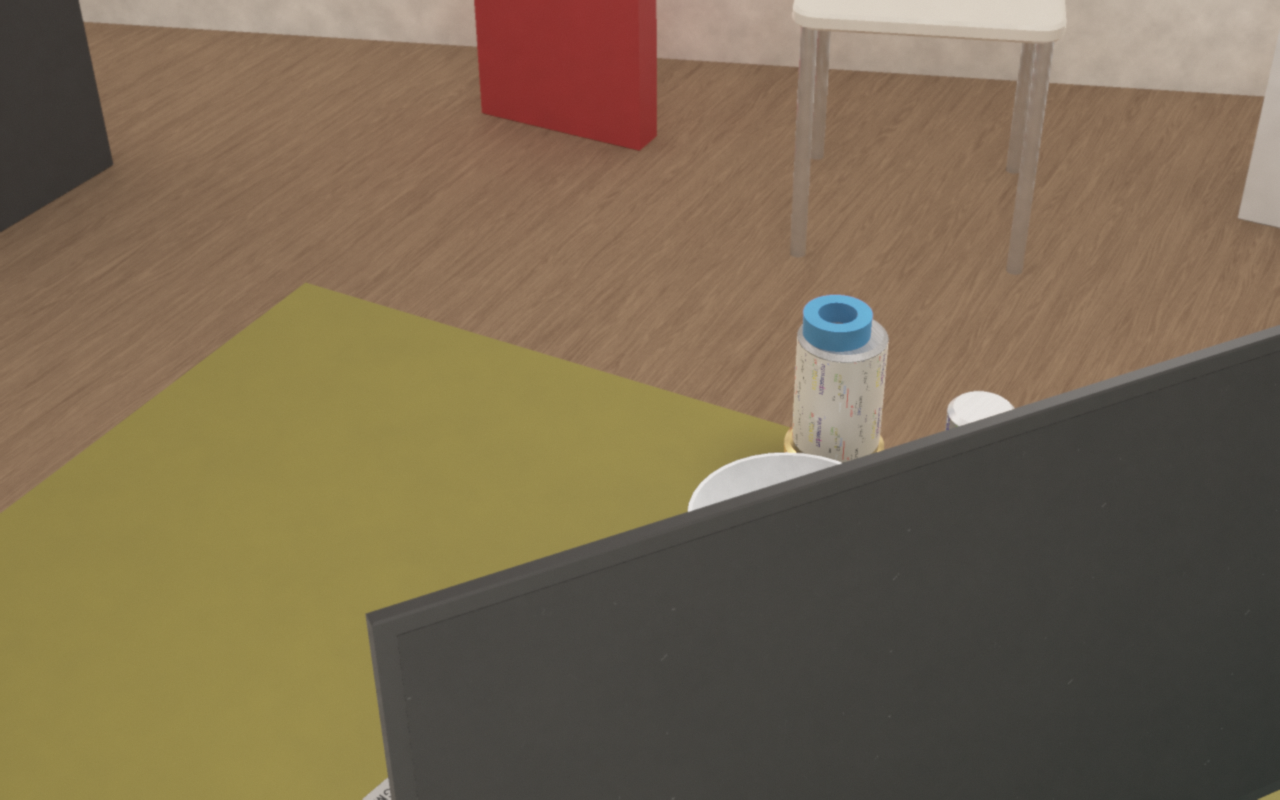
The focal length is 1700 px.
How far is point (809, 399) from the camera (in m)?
1.392
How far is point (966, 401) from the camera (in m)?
1.321
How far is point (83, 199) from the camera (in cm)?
322.0
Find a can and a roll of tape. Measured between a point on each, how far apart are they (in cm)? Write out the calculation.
Can: pixel (839, 398), depth ≈ 137.7 cm
Roll of tape: pixel (837, 333), depth ≈ 135.1 cm
Offset in the image plane ≈ 5.2 cm
Depth offset = 137.7 − 135.1 = 2.6 cm
Straight-line distance = √(offset in the image plane² + depth offset²) = √(5.2² + 2.6²) = 5.8 cm
